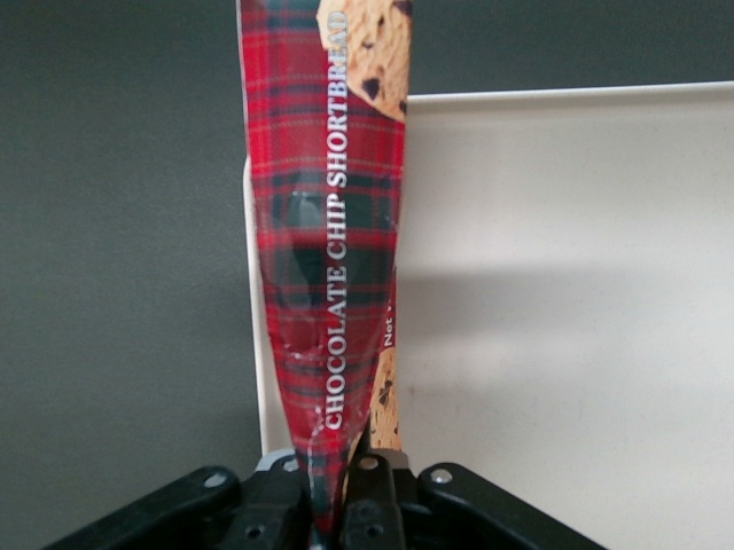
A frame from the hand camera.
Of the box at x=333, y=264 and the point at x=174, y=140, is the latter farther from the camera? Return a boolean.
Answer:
True
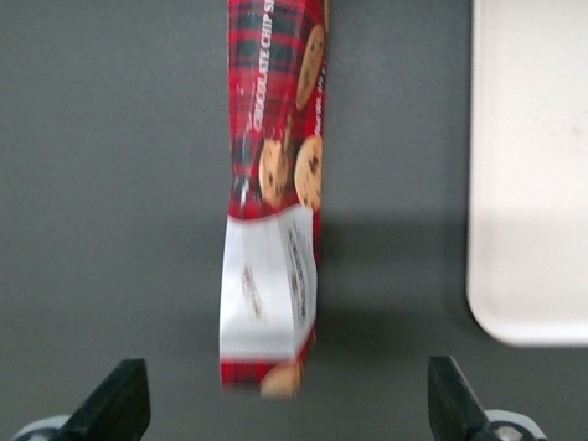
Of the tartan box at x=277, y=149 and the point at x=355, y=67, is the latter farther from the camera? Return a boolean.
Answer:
True
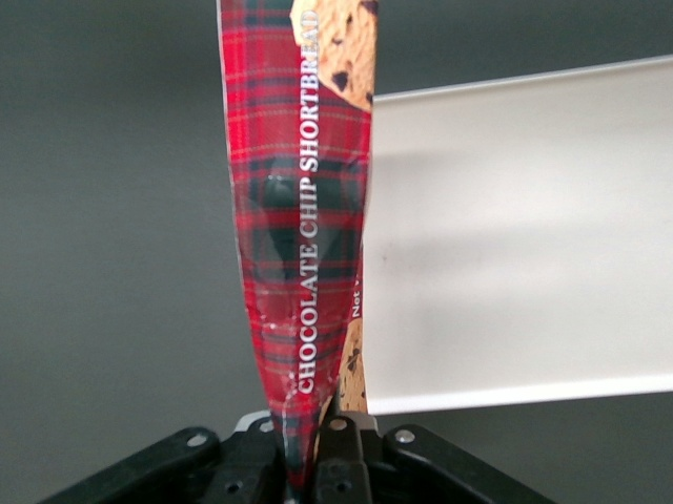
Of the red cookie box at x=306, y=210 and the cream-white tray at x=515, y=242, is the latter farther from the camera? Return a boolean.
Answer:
True
